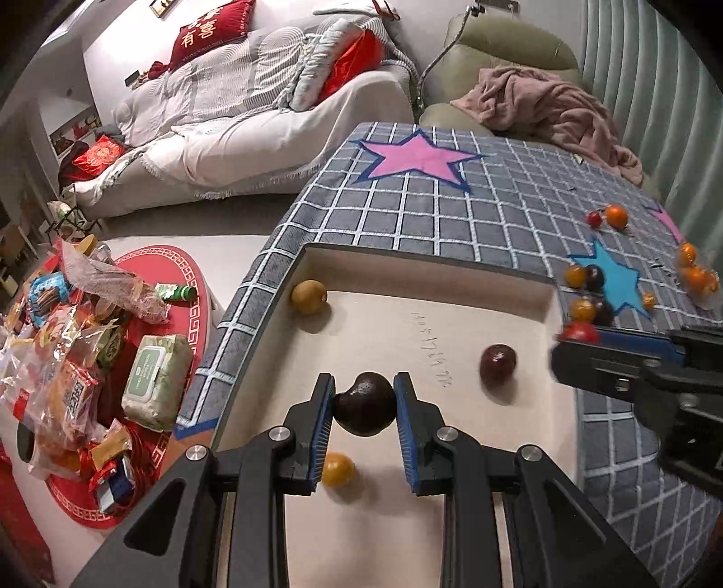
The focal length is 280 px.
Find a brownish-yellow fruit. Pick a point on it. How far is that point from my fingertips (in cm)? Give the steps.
Where the fingertips would meet: pixel (364, 382), depth ≈ 13.1 cm
Brownish-yellow fruit: pixel (308, 296), depth ≈ 19.9 cm
Ahead = object depth - fingertip depth = 19.9 - 13.1 = 6.8 cm
Right of the fingertips ≈ -4.0 cm
Down from the fingertips ≈ -4.4 cm
Total distance = sqrt(ahead^2 + right^2 + down^2) = sqrt(6.8^2 + (-4.0)^2 + (-4.4)^2) = 9.0 cm
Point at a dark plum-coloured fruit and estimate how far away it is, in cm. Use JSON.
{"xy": [364, 403], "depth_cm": 10.6}
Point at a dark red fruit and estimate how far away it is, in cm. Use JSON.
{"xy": [497, 361], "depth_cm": 16.0}
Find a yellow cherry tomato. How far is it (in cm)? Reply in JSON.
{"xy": [338, 469], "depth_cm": 13.1}
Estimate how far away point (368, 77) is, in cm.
64.9
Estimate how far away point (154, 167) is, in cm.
98.4
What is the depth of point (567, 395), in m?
0.143
